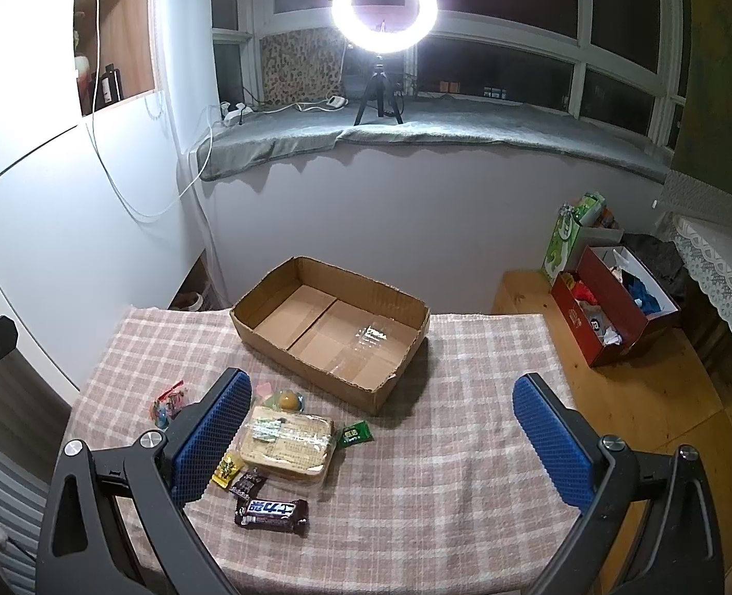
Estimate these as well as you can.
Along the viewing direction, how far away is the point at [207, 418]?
8.2 cm
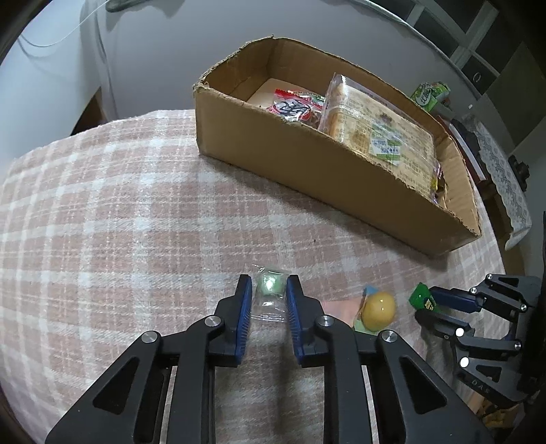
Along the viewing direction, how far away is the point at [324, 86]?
20.9 cm
